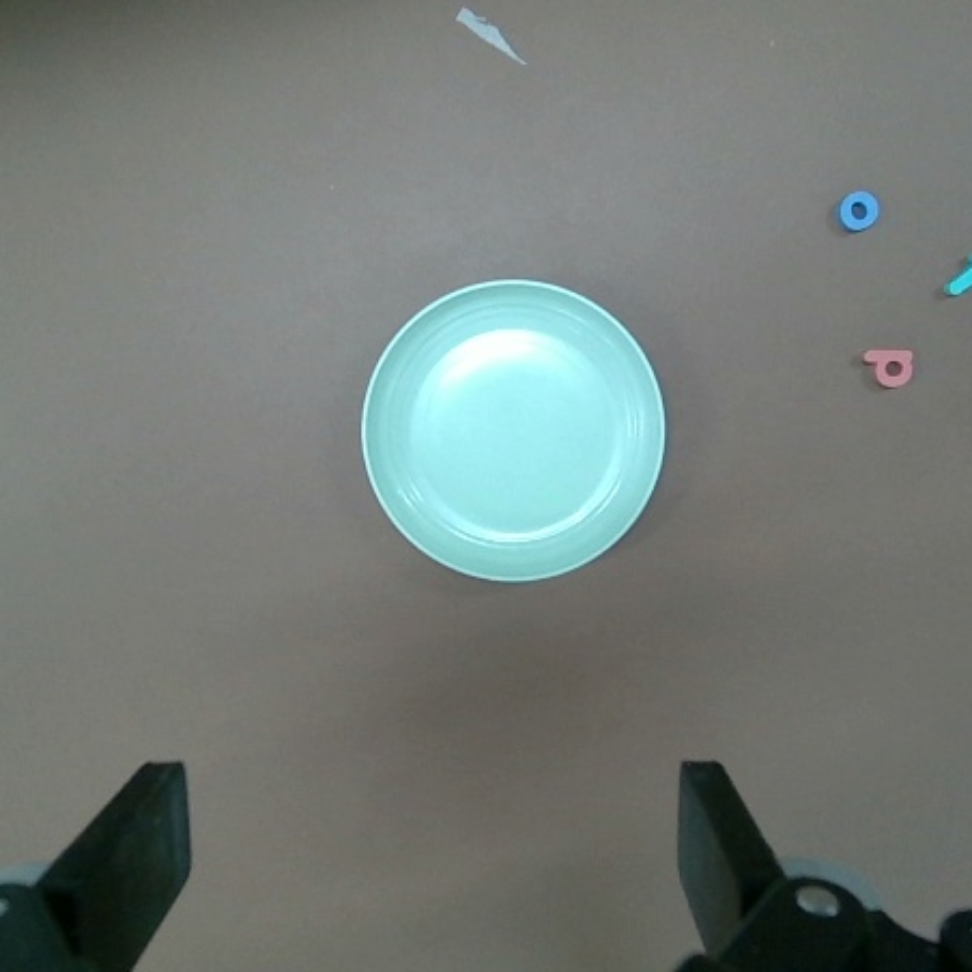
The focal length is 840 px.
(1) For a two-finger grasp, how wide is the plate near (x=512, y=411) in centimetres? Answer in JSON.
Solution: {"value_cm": 19.7}
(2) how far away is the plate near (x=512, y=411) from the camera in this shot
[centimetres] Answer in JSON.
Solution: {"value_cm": 56.1}
